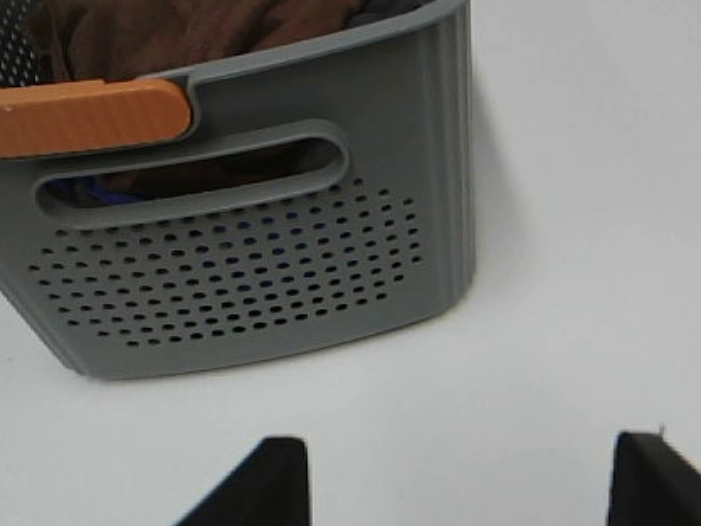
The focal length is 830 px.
Relative to the orange handle at [57, 116], the gripper is on the right.
best vertical move in the frame to get away from the orange handle at [57, 116]: down
